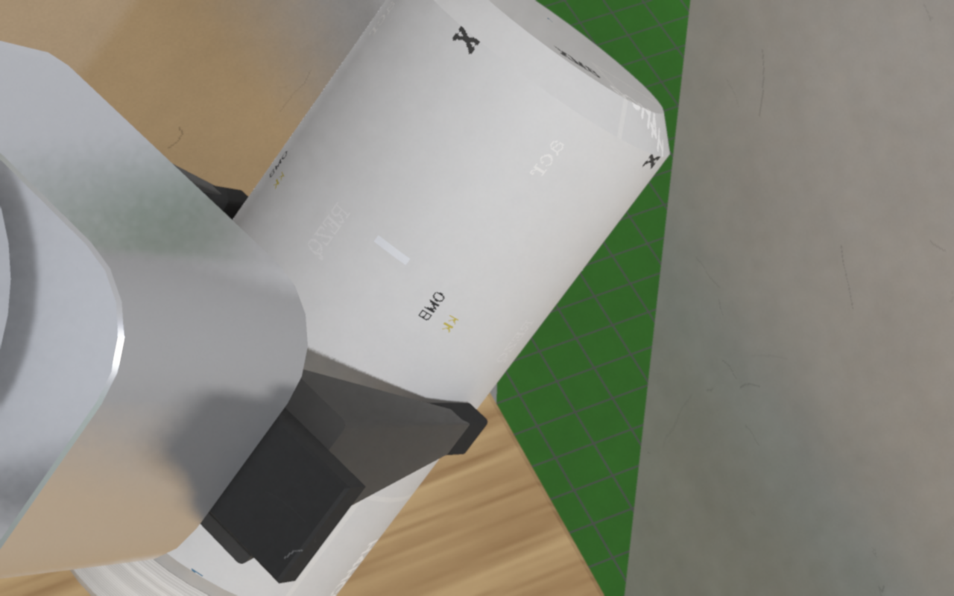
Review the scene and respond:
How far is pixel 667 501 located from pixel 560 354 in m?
0.752

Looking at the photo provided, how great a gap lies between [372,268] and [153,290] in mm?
106

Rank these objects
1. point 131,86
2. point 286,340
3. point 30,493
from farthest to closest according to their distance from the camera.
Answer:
point 131,86 > point 286,340 > point 30,493

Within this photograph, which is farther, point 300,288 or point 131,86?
point 131,86

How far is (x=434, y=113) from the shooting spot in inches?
15.01

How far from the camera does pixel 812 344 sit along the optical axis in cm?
71.6

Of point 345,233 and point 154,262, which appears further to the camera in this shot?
point 345,233

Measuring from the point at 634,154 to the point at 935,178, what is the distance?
23.2 centimetres

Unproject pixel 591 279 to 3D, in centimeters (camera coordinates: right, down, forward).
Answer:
(9.6, -1.5, 172.0)

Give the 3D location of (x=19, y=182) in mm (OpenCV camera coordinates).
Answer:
(-63, -16, 283)

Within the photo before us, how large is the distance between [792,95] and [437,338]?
0.997 ft

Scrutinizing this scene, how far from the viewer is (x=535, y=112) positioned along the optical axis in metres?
0.378

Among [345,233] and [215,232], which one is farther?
[345,233]

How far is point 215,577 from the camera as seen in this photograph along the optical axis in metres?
0.406

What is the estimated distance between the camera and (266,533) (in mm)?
321

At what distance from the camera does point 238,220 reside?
0.410m

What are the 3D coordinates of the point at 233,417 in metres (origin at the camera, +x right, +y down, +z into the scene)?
(-0.037, 0.018, 0.309)

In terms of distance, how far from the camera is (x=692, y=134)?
755 mm

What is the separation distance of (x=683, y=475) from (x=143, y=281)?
0.626 m

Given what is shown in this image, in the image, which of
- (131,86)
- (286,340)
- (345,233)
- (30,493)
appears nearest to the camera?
(30,493)

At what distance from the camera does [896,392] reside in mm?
667

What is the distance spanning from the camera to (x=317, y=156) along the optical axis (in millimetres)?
395

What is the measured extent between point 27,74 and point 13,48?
0.010 m
